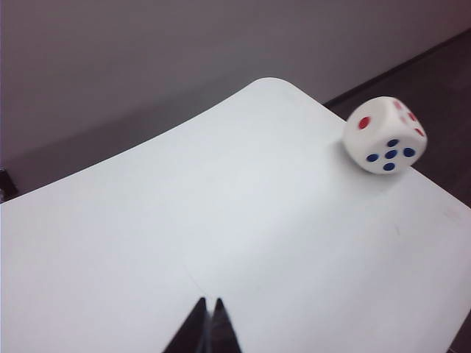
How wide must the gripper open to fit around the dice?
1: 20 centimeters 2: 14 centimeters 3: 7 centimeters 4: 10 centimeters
4
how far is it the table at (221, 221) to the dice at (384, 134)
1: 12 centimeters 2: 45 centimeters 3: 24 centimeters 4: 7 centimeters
3
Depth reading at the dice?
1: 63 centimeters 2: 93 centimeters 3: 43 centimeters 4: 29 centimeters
3
